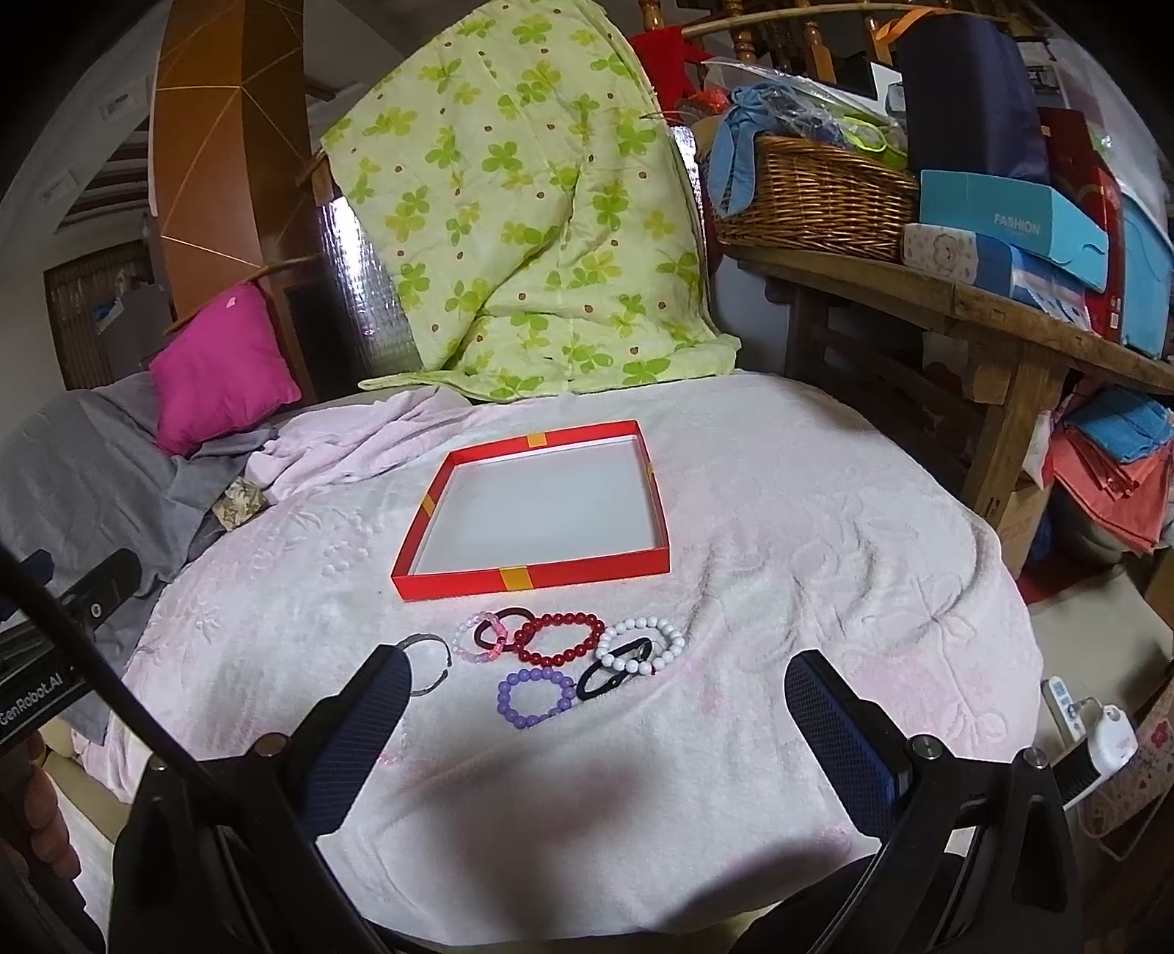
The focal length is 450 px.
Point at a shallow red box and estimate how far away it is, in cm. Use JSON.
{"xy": [470, 580], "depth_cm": 39.7}
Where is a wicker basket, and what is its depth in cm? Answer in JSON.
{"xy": [814, 198], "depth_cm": 56.4}
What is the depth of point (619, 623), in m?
0.363
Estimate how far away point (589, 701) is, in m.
0.307
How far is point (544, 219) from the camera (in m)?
0.884
